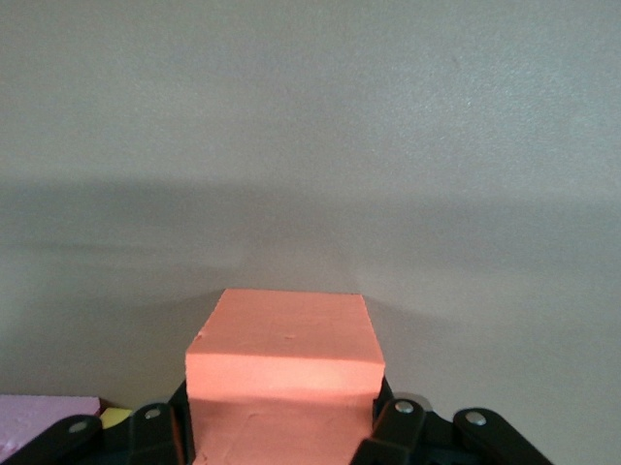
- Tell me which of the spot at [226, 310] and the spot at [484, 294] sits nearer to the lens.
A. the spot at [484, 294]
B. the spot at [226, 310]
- B. the spot at [226, 310]
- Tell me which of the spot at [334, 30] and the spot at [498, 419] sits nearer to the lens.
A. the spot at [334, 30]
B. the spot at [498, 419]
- B. the spot at [498, 419]
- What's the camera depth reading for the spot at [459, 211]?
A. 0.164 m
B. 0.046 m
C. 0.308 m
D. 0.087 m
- A. 0.164 m
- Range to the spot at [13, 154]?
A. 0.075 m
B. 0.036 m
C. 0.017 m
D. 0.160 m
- D. 0.160 m
